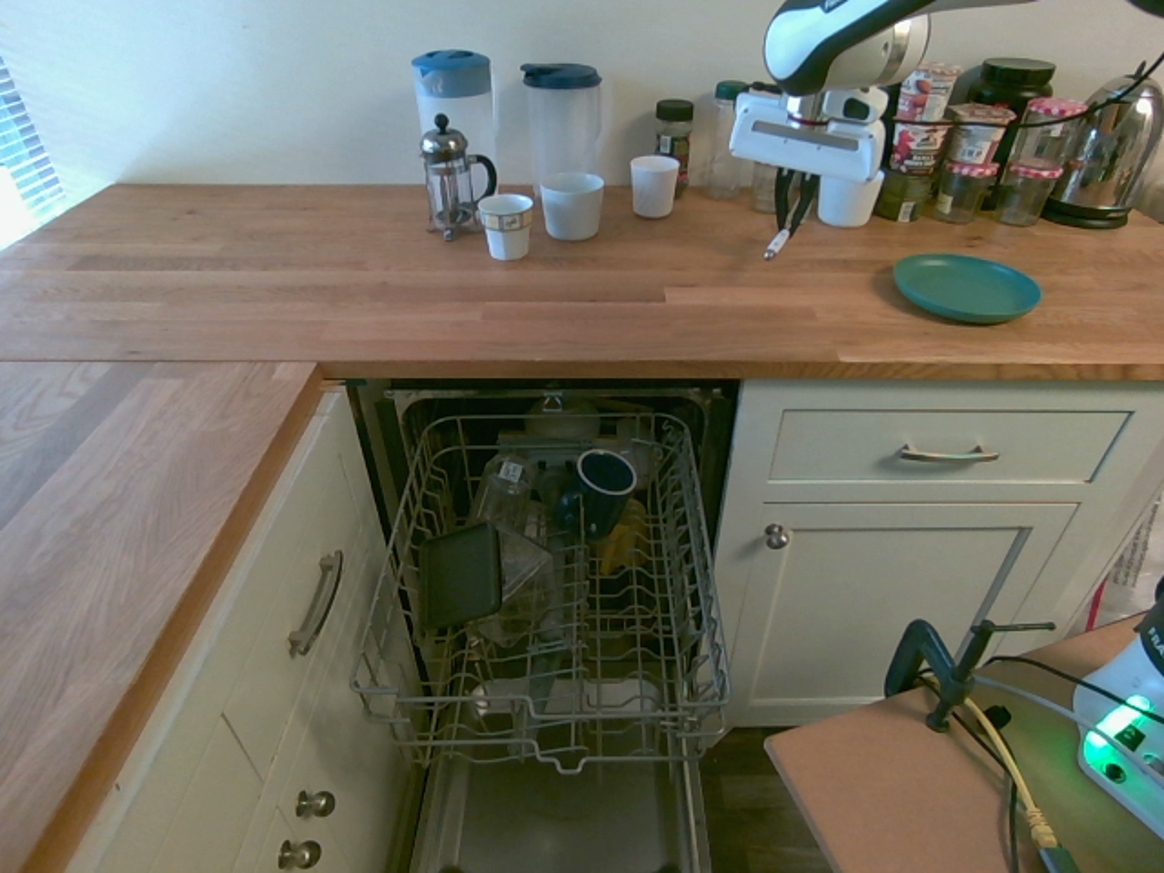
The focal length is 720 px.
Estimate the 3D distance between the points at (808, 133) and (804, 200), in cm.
9.0
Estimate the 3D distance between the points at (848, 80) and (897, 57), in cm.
5.4
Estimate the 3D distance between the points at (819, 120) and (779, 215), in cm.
14.2
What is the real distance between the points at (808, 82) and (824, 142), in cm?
18.5
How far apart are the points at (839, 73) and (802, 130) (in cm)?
17.6
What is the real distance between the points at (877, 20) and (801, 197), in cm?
33.4
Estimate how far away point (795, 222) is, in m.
1.01
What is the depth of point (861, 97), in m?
0.87
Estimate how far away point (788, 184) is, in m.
0.99
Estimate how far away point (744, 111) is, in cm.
95.3
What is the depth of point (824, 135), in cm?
92.4
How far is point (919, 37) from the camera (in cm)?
76.2
